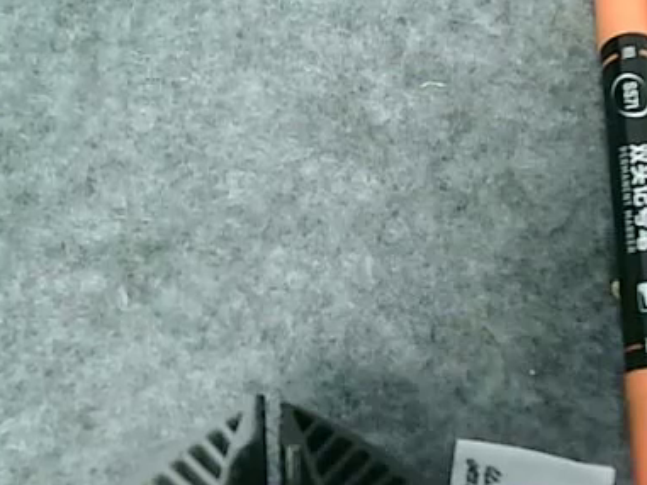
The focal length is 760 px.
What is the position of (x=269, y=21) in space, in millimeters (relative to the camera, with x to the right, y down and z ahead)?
(-13, -52, 184)

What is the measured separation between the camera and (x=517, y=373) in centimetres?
15.7

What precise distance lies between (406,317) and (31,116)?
3.73 inches

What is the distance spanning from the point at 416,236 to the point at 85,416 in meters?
0.078

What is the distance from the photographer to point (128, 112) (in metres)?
0.175

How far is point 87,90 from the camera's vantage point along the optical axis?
0.177 m

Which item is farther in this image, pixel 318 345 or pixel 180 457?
pixel 318 345

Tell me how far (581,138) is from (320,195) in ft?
0.199

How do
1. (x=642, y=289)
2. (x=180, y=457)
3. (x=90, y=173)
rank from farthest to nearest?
(x=90, y=173)
(x=642, y=289)
(x=180, y=457)

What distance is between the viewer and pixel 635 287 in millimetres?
151

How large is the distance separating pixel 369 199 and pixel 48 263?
0.230ft

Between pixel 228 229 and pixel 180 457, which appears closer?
pixel 180 457

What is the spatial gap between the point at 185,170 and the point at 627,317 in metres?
0.098

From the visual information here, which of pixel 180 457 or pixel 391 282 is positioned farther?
pixel 391 282

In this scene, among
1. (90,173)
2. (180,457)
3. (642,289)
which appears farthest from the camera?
(90,173)

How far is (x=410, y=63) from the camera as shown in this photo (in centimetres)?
18.1

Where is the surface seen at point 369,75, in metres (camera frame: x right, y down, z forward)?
(0.011, -0.038, 0.179)

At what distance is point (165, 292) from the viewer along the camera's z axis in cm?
16.2

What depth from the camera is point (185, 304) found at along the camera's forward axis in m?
0.161

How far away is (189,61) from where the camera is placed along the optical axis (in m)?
0.180

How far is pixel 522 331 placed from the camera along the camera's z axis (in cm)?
16.0

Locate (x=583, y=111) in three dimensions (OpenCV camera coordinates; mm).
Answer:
(59, -30, 177)

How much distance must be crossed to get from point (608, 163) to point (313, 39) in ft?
0.237
